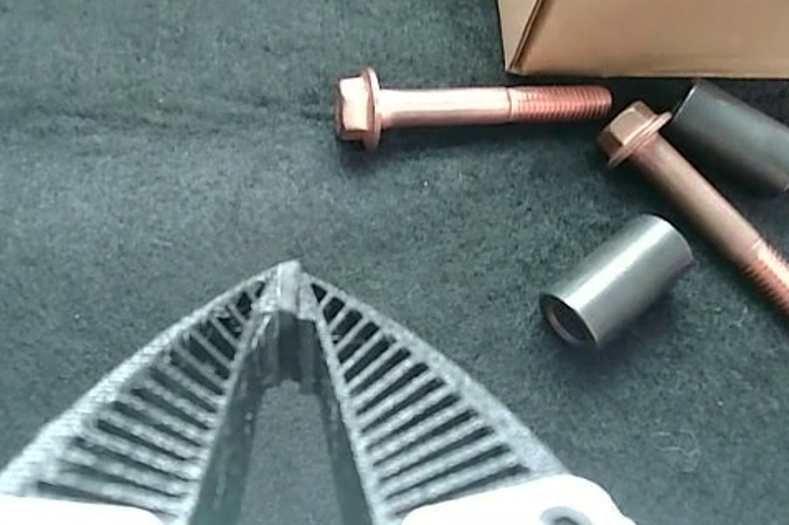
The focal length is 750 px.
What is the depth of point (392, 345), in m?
0.105
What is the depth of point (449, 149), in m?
0.192
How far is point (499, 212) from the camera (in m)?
0.186
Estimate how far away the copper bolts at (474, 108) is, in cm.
19.7
